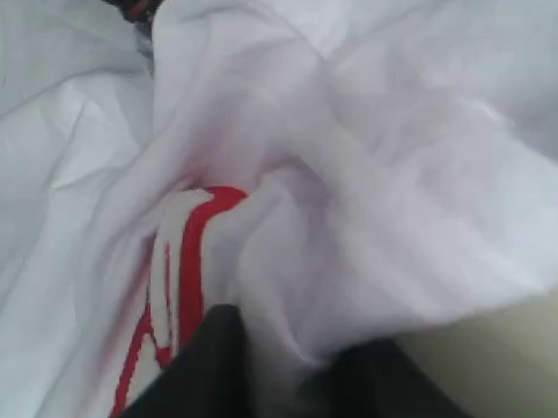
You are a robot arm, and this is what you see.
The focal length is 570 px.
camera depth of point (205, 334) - 10 centimetres
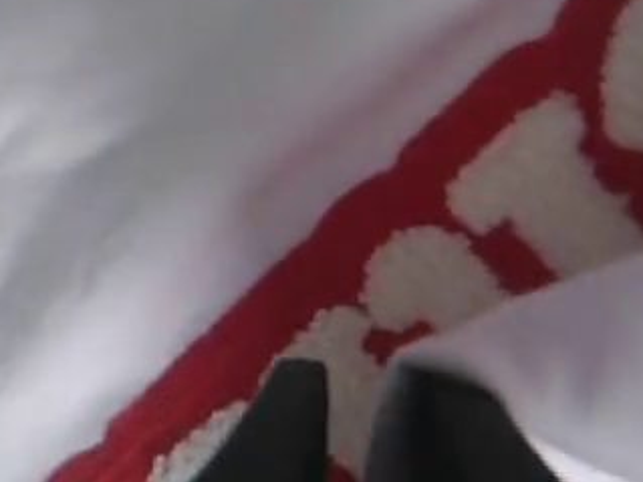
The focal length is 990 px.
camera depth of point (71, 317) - 18 centimetres
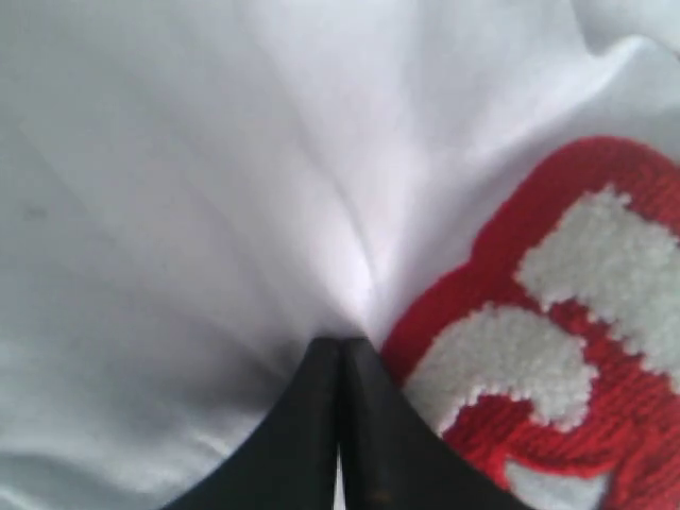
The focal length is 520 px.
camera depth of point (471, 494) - 6 centimetres
